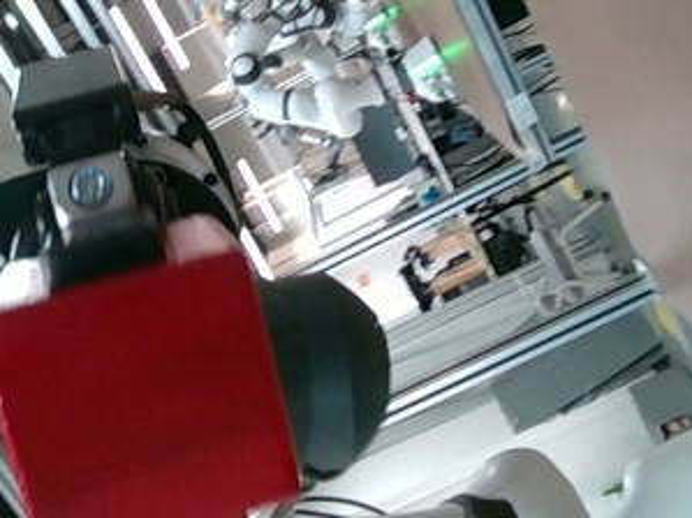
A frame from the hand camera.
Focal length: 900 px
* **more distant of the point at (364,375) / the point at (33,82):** The point at (364,375)
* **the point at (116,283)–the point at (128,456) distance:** 1.1 inches
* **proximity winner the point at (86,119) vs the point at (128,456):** The point at (128,456)
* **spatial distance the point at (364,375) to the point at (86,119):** 5.2 inches
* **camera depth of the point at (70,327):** 5.7 inches
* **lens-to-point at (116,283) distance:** 5.8 inches
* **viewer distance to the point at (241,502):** 6.0 inches
